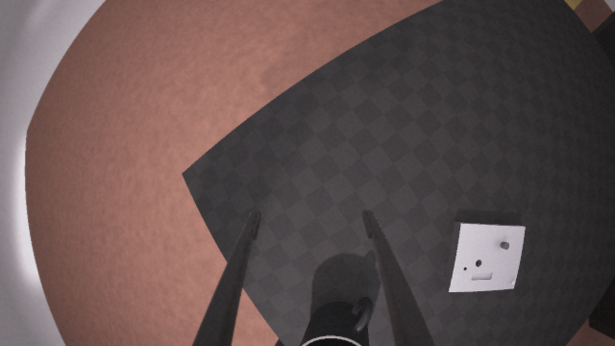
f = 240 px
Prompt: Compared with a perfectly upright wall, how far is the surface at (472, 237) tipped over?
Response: roughly 90°

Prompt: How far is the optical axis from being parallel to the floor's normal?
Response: roughly 13°

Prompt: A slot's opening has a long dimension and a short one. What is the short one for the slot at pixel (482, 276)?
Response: roughly 1 cm

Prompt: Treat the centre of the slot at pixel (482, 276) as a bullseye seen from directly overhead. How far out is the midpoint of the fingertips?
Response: roughly 24 cm

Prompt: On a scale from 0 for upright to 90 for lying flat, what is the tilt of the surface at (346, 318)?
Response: roughly 0°

